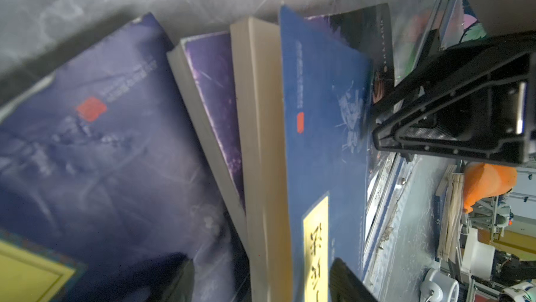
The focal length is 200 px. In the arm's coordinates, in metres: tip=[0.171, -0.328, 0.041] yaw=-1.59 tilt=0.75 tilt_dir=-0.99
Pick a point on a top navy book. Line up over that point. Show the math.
Top navy book: pixel (323, 123)
Going straight down, the gripper lands at: (235, 249)
Offset right in the picture: about 0.034 m
Offset up in the picture: about 0.065 m
Picture right, in the arm's axes = (cos(yaw), sin(yaw)) = (cos(-1.59), sin(-1.59)) = (-0.019, -1.000)
Picture up, in the arm's axes = (-sin(yaw), cos(yaw)) = (1.000, -0.019)
Move = offset right * picture right + offset up * picture up = 0.034 * (-0.019, -1.000) + 0.065 * (1.000, -0.019) = (0.064, -0.035) m
New position = tip + move = (0.171, -0.328) + (0.064, -0.035) = (0.235, -0.363) m
Length of the move = sqrt(0.064^2 + (-0.035)^2) = 0.073 m
Lined up before moving (within 0.02 m)? 0.073 >= 0.02, so no
